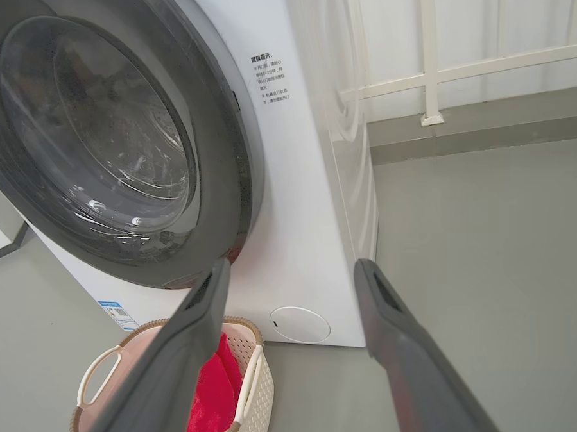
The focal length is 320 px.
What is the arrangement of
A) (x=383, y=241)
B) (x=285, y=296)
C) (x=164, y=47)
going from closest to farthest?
1. (x=164, y=47)
2. (x=285, y=296)
3. (x=383, y=241)

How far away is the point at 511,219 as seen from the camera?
2.377 ft

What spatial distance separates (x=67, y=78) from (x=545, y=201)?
98.7 cm

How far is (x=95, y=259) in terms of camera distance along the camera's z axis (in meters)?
0.532

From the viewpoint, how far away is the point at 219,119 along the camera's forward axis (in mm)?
306

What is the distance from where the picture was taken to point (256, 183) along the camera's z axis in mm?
364

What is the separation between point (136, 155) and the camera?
49.0 cm

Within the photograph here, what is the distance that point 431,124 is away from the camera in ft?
3.616

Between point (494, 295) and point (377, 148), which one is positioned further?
point (377, 148)

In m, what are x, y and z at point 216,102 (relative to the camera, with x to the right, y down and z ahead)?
(-0.067, -0.107, 0.295)

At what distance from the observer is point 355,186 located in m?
0.525

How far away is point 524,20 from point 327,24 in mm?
942

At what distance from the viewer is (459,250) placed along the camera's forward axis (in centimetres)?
69.1

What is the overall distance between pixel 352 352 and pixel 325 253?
238mm

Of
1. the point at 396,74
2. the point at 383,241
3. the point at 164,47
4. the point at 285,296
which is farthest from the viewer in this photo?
the point at 396,74

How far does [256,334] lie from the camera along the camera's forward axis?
1.563 feet

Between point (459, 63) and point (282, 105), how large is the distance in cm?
100.6

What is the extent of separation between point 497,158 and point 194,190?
929 millimetres

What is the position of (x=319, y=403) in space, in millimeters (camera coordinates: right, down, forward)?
(51, 303, 504)

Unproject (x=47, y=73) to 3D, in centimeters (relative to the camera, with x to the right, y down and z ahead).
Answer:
(-34.1, -20.2, 42.8)

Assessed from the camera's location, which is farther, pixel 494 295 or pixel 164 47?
pixel 494 295

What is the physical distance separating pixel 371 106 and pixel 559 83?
63.3 cm

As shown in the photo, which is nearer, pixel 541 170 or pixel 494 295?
pixel 494 295
